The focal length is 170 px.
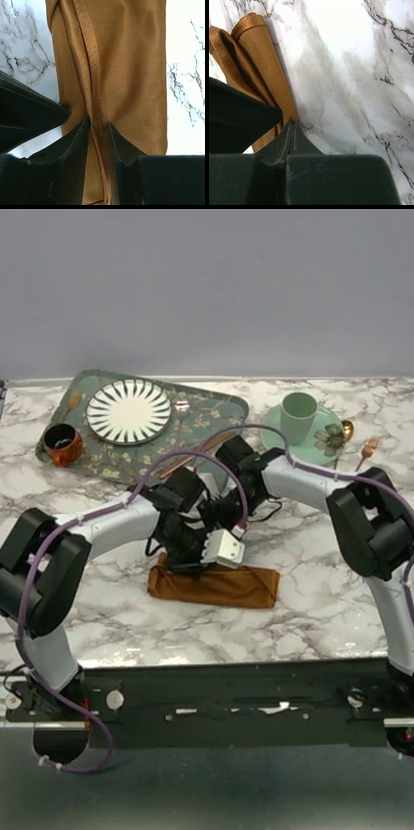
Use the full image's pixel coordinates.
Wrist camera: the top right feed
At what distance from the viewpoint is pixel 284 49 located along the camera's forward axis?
139 millimetres

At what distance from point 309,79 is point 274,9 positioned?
6.3 cm

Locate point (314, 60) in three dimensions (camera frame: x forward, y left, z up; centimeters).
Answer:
(12.3, -0.2, 3.1)

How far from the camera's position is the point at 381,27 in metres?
0.089

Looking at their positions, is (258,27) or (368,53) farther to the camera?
(258,27)

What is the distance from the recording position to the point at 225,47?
157 mm

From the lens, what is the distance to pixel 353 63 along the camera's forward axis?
105 mm

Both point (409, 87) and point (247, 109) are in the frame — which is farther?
point (247, 109)

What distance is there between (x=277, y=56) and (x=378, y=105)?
9.3 cm

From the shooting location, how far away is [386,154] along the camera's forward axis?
111 millimetres

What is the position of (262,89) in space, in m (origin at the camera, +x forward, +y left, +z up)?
(0.158, 0.047, 0.012)

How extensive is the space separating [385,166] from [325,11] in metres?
0.100

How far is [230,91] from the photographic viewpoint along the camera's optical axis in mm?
109

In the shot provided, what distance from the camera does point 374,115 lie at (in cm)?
10.7

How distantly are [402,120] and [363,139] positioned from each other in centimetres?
3.0

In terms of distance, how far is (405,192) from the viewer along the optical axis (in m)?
0.111
